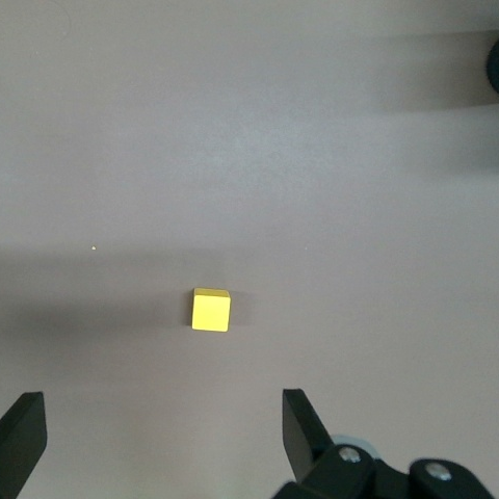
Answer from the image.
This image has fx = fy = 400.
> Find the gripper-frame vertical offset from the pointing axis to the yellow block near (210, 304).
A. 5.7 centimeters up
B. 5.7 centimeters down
B
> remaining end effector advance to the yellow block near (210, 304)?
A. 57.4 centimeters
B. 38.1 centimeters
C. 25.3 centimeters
B
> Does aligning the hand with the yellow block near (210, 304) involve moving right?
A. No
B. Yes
B
